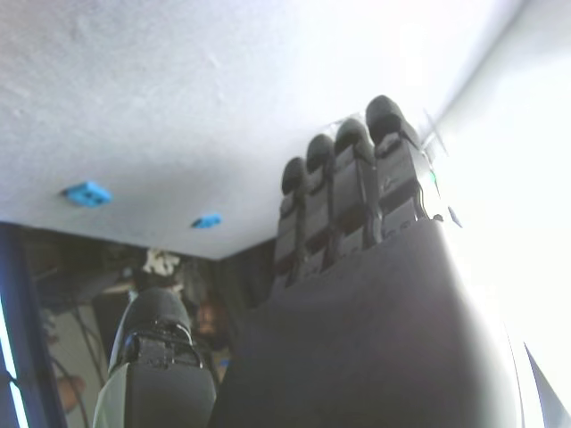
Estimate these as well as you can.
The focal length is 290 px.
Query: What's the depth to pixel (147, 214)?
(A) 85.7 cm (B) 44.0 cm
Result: B
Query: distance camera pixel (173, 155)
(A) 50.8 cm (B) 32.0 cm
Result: B
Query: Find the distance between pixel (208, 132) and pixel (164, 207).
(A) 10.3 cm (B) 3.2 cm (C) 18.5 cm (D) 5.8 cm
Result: C
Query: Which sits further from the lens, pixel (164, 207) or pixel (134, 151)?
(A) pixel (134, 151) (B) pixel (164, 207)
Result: B
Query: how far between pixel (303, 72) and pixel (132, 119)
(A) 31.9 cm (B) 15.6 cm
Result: B
